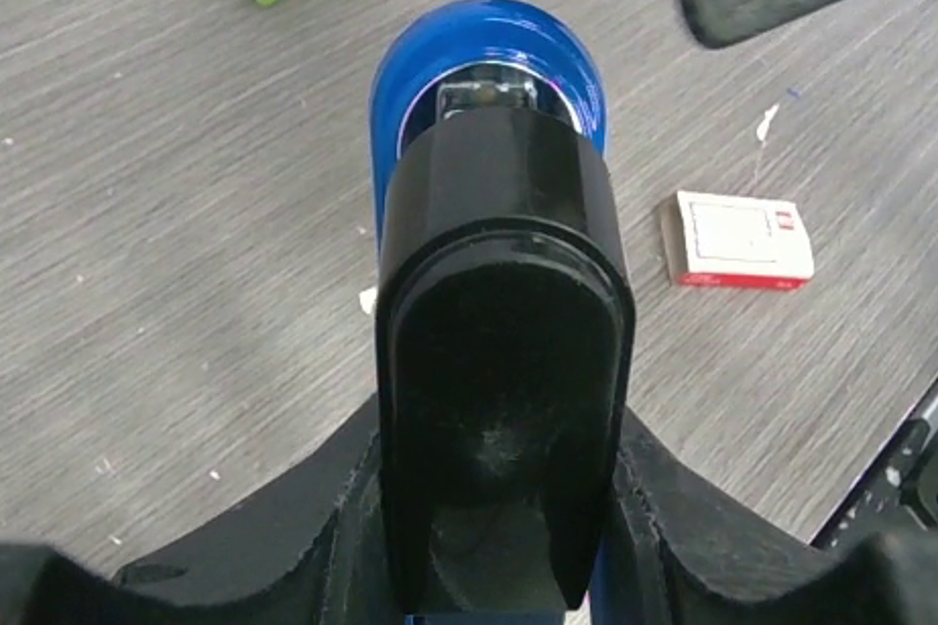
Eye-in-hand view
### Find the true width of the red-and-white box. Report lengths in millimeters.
41

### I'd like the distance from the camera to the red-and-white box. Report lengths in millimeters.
385

